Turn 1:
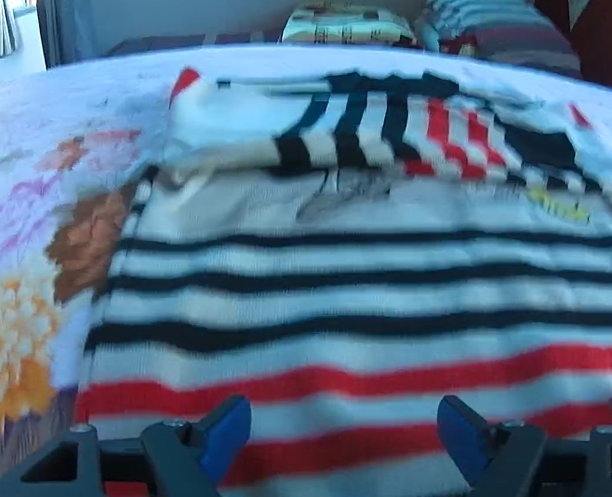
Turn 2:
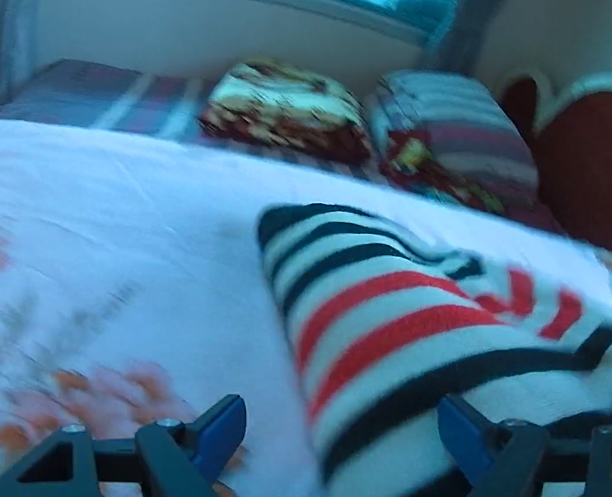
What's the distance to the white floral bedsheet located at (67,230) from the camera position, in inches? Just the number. 12.1
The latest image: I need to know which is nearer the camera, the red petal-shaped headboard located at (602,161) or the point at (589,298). point at (589,298)
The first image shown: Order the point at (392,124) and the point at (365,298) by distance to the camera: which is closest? point at (365,298)
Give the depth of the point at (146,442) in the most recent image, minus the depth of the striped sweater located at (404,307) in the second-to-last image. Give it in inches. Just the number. -5.2
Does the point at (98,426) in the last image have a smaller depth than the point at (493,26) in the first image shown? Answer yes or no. Yes.
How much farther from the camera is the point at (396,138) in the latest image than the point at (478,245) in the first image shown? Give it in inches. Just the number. 43.5
